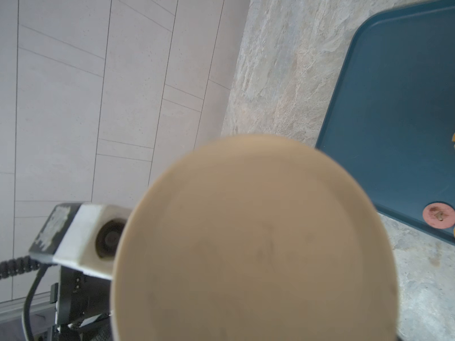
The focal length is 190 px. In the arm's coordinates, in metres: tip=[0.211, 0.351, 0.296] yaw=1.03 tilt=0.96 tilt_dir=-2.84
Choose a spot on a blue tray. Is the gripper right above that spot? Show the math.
Blue tray: pixel (439, 64)
Where the gripper would land: (391, 234)
Gap right in the picture: about 0.068 m
Gap up in the picture: about 0.213 m
Picture right, in the arm's axes = (cos(yaw), sin(yaw)) = (cos(1.03), sin(1.03)) = (0.515, 0.857)
Picture up, in the arm's axes = (-sin(yaw), cos(yaw)) = (-0.857, 0.515)
Move = gap right * picture right + gap up * picture up = 0.068 * (0.515, 0.857) + 0.213 * (-0.857, 0.515) = (-0.148, 0.168) m
Goal = tip + move = (0.211, 0.351) + (-0.148, 0.168) = (0.063, 0.519) m
Distance to move = sqrt((-0.148)^2 + 0.168^2) = 0.224 m
Lined up (within 0.02 m)? 0.224 >= 0.02, so no
